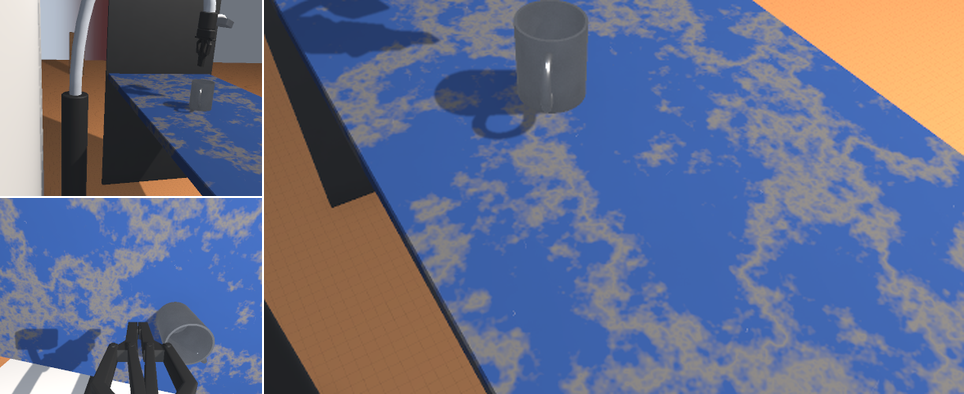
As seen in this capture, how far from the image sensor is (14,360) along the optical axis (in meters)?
0.656

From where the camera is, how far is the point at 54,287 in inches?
10.89

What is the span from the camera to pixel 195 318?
208 millimetres

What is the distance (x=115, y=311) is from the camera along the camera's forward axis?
28.7 centimetres

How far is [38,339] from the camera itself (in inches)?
12.38

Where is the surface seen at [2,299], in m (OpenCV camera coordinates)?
(-0.261, 0.010, 0.288)

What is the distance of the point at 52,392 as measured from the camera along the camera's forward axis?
56.4 cm

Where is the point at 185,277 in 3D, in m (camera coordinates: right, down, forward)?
(0.104, -0.033, 0.262)

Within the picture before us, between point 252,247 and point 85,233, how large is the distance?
0.951ft

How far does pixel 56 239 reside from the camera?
0.821ft

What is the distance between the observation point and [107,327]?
30.0 centimetres

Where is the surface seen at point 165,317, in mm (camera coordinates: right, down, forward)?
(62, 39, 237)

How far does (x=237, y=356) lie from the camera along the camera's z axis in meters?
0.311
